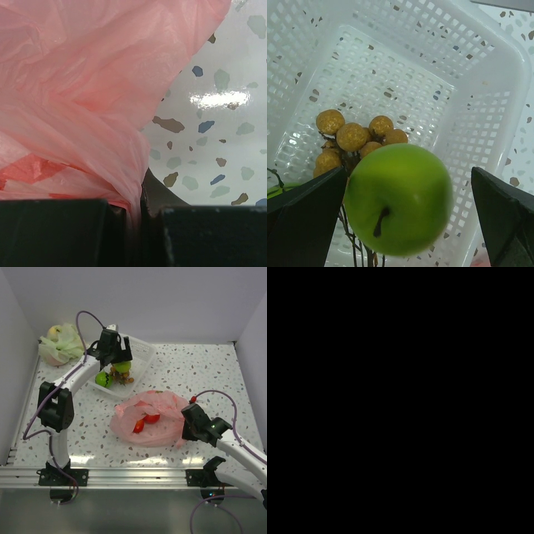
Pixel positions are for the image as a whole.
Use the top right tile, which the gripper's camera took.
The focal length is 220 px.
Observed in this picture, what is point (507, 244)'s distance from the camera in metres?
0.087

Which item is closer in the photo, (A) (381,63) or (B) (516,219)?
(B) (516,219)

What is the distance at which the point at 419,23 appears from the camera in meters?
0.251

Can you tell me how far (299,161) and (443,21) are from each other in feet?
0.766

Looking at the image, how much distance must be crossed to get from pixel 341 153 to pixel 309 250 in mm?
125

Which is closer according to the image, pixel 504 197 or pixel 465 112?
pixel 504 197

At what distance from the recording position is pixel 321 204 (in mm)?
113

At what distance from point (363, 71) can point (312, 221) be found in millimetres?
224

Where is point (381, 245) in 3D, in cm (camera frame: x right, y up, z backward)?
(-1.1, -6.5, -12.7)

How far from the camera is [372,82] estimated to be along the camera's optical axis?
294 millimetres

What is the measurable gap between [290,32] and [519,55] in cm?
23.8

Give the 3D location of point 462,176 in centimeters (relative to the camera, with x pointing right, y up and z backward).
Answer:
(7.3, -5.0, -24.9)

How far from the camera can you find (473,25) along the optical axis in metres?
0.226

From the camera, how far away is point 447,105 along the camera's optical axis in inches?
12.53

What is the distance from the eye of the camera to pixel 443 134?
0.311 metres

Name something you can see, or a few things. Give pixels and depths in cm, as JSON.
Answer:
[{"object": "green apple", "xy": [398, 197], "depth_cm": 12.2}]

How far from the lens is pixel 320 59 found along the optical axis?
0.911 ft

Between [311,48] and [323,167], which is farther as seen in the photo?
[311,48]
